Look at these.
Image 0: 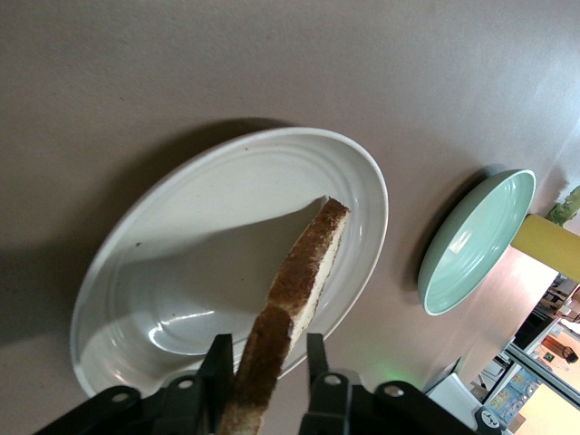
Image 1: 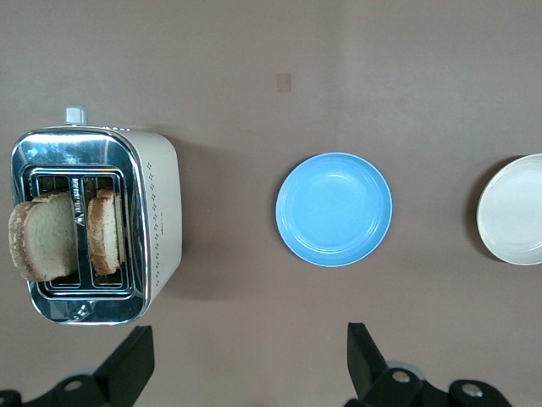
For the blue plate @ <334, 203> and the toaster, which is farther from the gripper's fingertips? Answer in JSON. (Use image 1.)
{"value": "blue plate"}

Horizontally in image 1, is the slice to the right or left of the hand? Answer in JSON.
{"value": "left"}

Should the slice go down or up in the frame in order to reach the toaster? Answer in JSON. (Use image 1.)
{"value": "up"}

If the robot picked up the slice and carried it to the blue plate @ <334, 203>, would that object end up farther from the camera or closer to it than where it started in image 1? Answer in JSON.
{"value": "farther"}

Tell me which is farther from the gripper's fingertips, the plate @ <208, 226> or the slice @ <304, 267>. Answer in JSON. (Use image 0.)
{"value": "plate"}

